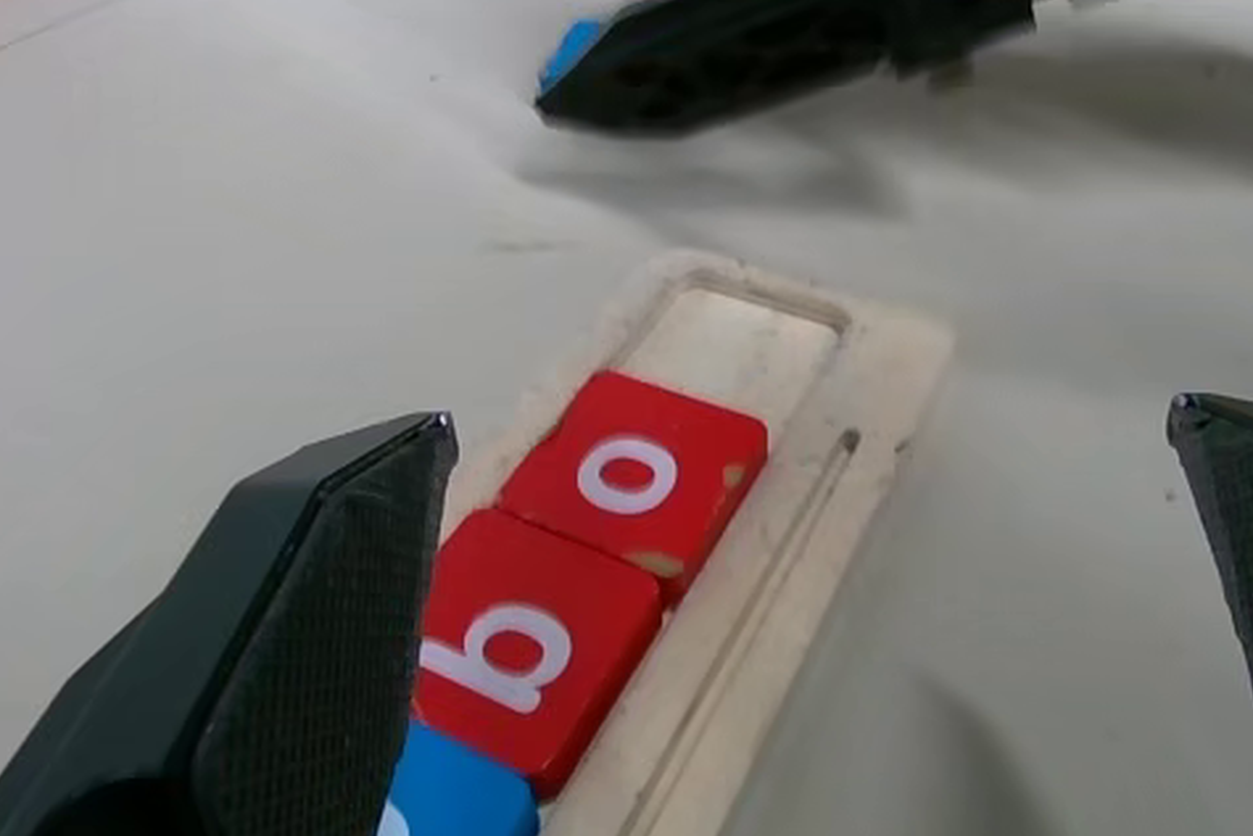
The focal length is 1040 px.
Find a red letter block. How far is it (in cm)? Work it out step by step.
Position in the image: (647, 468)
Edges: (560, 424), (728, 519)
Apparent size = sqrt((728 - 560)^2 + (519 - 424)^2) = 193 px
Physical size: about 3.1 cm
Depth = focal length * physical size / apparent size = 1040 * 3.1 / 193 = 16.7 cm
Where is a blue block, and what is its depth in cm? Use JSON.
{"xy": [457, 824], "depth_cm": 11.9}
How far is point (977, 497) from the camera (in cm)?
16.6
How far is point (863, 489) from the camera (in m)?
0.165
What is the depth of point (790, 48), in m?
0.209
